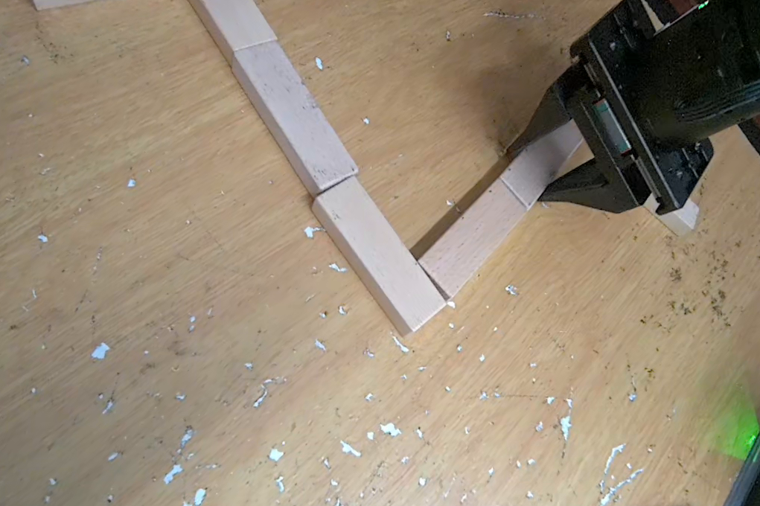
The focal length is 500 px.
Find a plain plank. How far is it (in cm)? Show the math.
Position in the image: (395, 279)
Endpoints: (330, 189), (427, 322)
Apparent size = √((427 − 330)² + (322 − 189)²) = 165 px
Actual size ≈ 9.0 cm
Distance = focal length × actual size ÷ apparent size = 500 × 9.0 ÷ 165 = 27.3 cm
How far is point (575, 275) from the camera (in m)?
0.358
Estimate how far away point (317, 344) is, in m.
0.270
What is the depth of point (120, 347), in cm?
23.2
